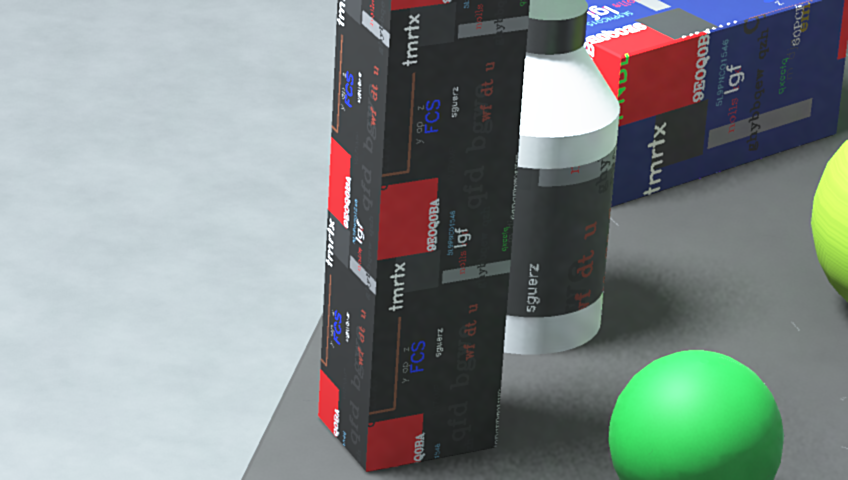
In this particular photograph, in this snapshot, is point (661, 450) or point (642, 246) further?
point (642, 246)

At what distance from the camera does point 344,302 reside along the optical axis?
108.1 centimetres

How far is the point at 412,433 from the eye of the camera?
1.087 metres

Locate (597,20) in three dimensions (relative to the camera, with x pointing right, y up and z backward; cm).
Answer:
(6.8, 8.6, -127.9)

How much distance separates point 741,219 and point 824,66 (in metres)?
0.092

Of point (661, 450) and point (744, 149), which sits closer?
point (661, 450)

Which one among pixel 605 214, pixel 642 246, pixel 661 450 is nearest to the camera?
pixel 661 450

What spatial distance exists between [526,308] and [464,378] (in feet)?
0.257

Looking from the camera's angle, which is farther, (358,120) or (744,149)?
(744,149)

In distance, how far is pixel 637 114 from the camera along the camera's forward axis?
1.267 meters

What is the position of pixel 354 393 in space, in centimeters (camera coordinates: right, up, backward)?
(-2.3, -5.1, -108.4)

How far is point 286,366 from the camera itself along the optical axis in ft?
8.683

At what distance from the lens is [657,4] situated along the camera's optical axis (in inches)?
51.08

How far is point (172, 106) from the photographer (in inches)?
121.69

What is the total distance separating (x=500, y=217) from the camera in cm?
106.4

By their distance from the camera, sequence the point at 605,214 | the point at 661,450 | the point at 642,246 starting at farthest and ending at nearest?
the point at 642,246
the point at 605,214
the point at 661,450

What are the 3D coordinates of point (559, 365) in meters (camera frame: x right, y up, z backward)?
(0.048, -0.045, -1.161)

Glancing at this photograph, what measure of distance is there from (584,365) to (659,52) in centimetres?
15.7

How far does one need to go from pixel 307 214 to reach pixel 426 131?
186.5 centimetres

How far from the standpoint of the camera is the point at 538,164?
113.3cm

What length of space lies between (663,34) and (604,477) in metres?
0.241

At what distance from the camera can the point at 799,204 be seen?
129.1 cm

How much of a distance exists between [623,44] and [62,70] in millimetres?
1943
